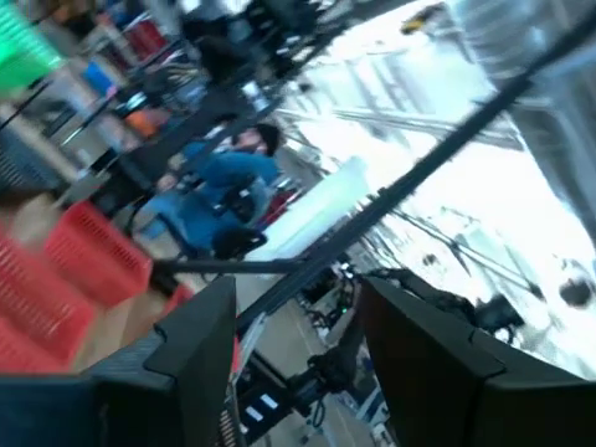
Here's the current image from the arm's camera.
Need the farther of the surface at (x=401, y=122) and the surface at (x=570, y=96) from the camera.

Comparing the surface at (x=570, y=96) and the surface at (x=401, y=122), the more distant object is the surface at (x=401, y=122).

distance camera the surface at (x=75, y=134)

The distance between the lens and the surface at (x=75, y=134) is 1.67 m.

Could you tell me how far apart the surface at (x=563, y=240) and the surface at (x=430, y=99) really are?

As the crow flies, the surface at (x=563, y=240) to the surface at (x=430, y=99) is 1.61 m.

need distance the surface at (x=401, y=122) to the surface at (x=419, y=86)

The 3D distance between the surface at (x=401, y=122) and the surface at (x=419, y=86) comes to 0.47 m.

